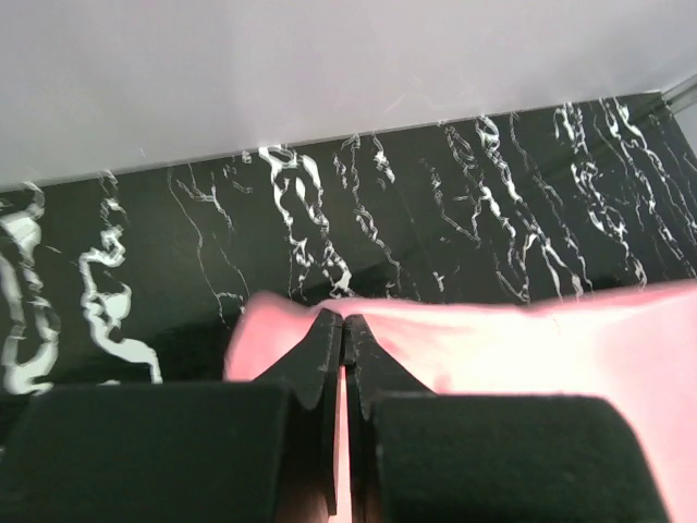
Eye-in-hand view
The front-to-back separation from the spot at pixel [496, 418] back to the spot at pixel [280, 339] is 21.9cm.
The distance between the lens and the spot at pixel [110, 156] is 23.9cm.
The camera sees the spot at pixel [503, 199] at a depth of 39.0cm.
